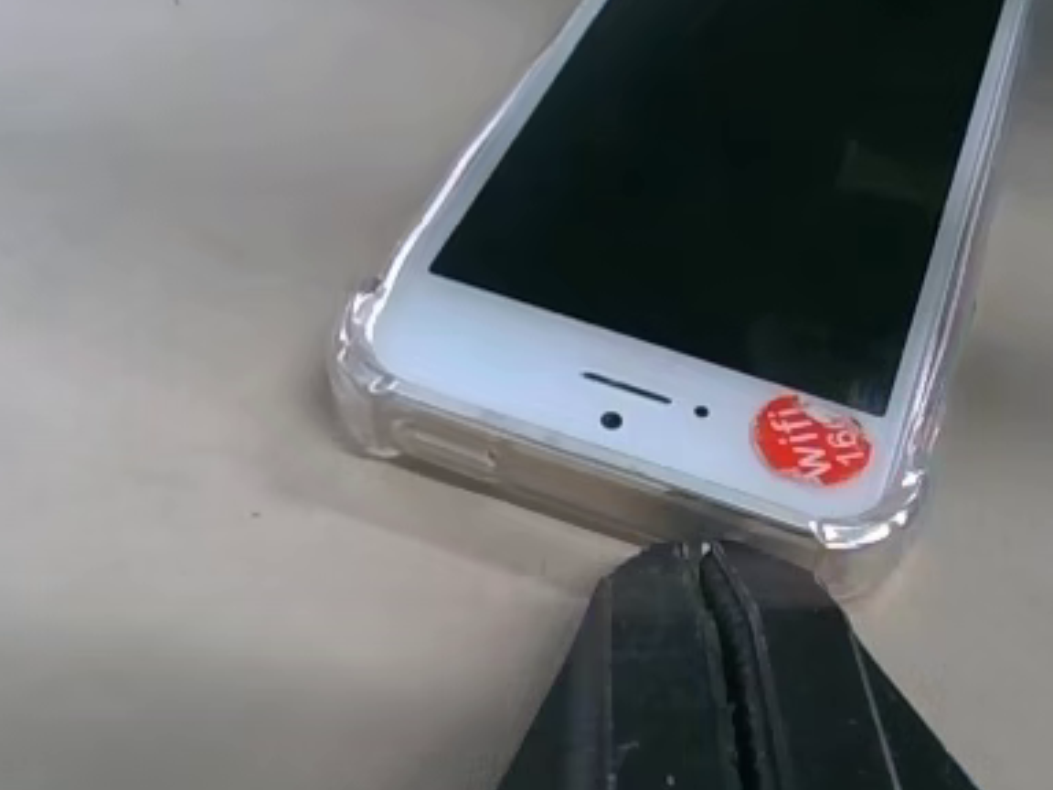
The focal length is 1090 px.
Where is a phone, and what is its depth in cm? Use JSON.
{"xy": [670, 311], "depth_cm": 11.5}
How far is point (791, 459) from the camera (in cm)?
10.5
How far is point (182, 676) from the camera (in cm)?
9.7
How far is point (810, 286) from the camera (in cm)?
11.8
